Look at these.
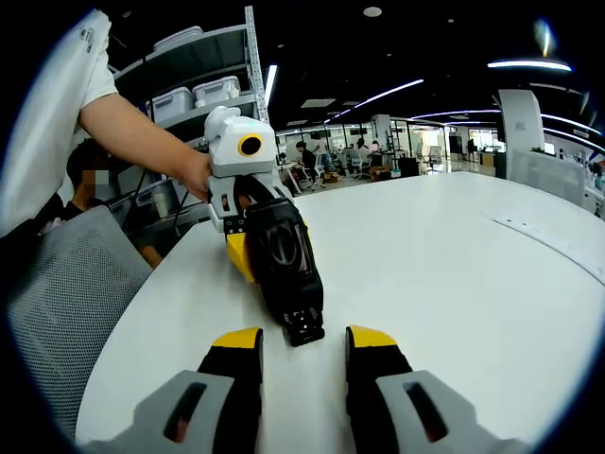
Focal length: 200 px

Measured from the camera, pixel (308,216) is 0.4 m away.
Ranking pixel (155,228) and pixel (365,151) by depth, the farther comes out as pixel (365,151).
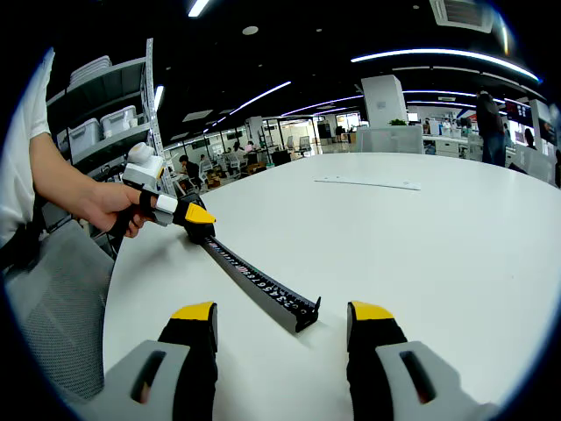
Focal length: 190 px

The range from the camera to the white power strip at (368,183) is 0.4 m.
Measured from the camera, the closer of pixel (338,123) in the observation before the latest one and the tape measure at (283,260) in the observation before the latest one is the tape measure at (283,260) in the observation before the latest one.
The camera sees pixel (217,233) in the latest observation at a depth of 0.3 m.
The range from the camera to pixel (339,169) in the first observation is 5.2 m.
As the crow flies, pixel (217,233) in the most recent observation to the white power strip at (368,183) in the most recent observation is 0.4 m.
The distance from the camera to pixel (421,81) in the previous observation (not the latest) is 2.9 m.
